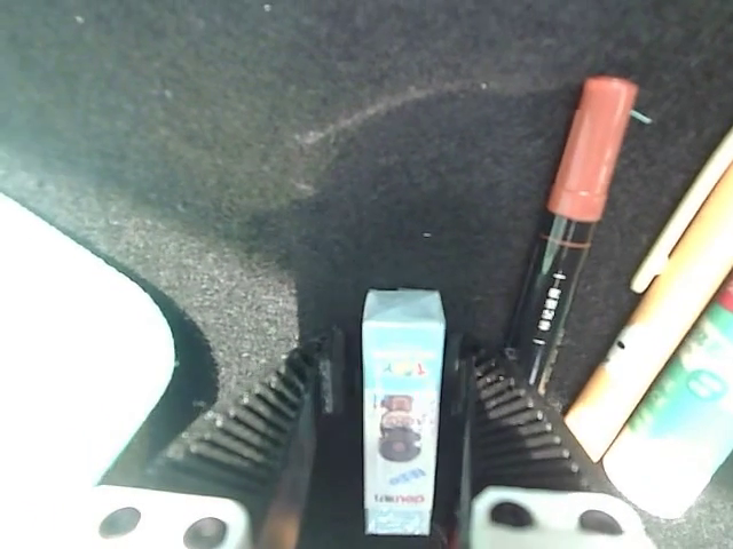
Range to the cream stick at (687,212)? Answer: 4.2 in
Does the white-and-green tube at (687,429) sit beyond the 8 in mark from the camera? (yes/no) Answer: no
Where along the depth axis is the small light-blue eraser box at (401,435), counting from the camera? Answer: 4.7 in
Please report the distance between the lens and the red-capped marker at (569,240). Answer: 4.2 in
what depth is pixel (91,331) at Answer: 4.8 in
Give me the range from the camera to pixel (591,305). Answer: 4.7 in
